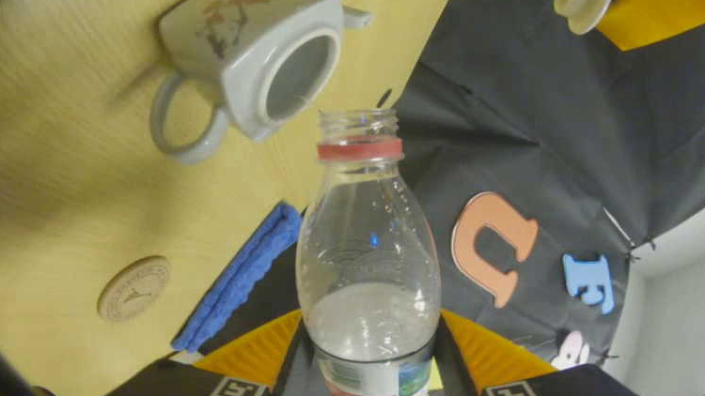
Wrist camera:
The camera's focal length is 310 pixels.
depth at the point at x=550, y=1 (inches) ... 22
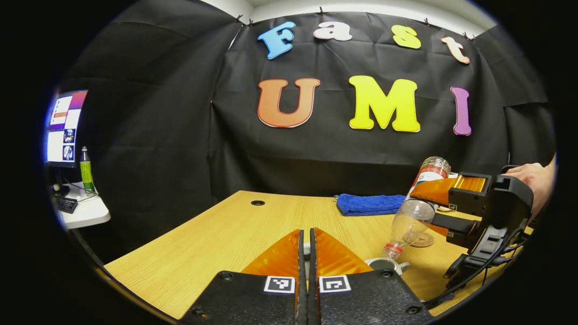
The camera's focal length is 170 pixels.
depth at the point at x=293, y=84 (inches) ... 31
